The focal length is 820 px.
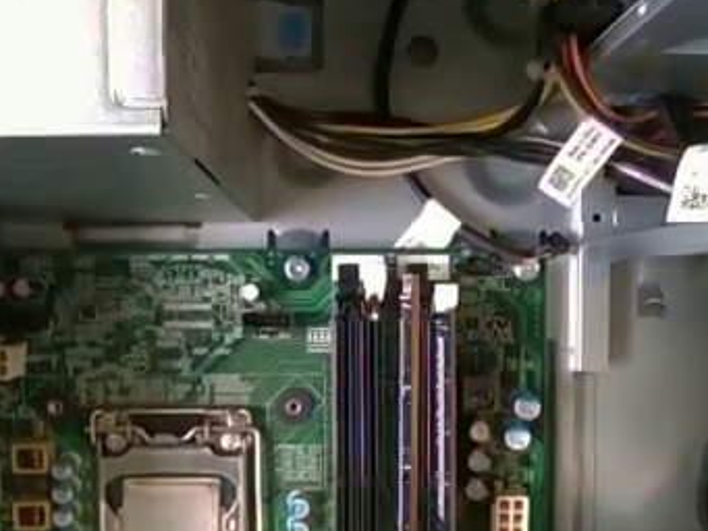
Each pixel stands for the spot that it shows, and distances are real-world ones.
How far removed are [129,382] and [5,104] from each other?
0.503 feet

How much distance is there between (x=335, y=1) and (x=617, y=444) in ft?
0.574

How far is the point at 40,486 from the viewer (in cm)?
25.1

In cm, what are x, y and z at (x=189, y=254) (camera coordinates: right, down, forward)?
(-5.1, -0.3, 25.7)

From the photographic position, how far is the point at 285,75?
10.54 inches

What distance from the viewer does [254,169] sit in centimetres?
24.5

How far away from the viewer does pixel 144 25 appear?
0.116m

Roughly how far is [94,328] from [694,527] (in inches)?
8.36

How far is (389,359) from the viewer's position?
0.827ft

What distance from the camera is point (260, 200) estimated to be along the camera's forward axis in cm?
26.4

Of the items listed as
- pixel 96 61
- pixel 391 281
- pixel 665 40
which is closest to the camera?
pixel 96 61

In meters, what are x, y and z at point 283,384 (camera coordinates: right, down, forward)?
(-0.022, 0.038, 0.256)

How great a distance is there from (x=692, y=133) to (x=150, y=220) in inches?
6.60

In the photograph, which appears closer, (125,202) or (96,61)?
(96,61)

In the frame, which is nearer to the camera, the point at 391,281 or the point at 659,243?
the point at 659,243

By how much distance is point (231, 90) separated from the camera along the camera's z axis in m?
0.203

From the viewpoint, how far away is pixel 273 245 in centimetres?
26.4

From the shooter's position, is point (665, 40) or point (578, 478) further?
point (578, 478)

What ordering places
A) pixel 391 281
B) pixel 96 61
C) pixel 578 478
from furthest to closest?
pixel 578 478
pixel 391 281
pixel 96 61

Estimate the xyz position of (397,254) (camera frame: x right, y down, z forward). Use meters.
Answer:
(0.014, -0.003, 0.259)

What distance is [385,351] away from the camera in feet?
0.828

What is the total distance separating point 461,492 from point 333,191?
104 millimetres

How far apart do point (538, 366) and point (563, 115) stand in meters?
0.081
